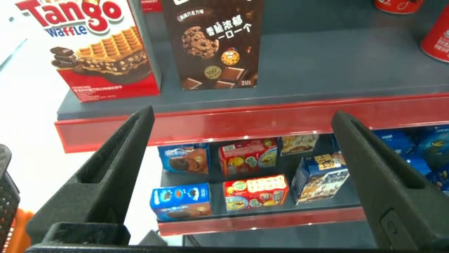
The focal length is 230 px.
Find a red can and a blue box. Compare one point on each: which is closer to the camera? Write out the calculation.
Red can: at (395, 10), depth ~ 32.0 cm
Blue box: at (179, 202), depth ~ 47.0 cm
Comparison: 32.0 < 47.0
Answer: red can
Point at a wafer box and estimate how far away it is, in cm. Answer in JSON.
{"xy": [100, 58], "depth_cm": 21.0}
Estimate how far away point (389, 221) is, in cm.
8.1
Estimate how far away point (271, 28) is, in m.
0.318
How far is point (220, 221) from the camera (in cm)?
51.8
